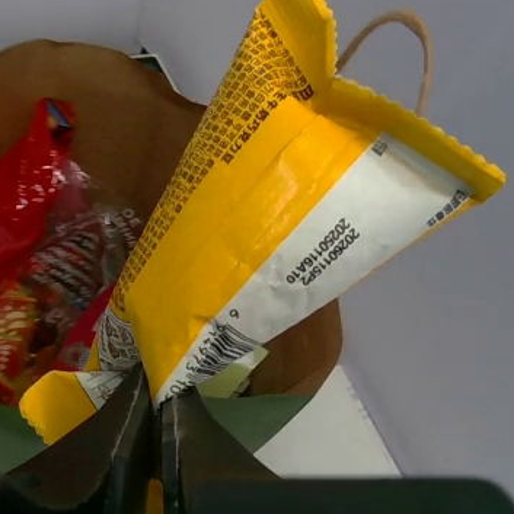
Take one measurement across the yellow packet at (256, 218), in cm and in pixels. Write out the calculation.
Actual size ~ 10.6 cm
Opposite edges: (41, 434), (379, 96)
Size in pixels = sqrt((379 - 41)**2 + (434 - 96)**2) = 478 px
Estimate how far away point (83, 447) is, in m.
0.089
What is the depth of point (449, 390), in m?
0.460
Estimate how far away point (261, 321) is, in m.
0.115
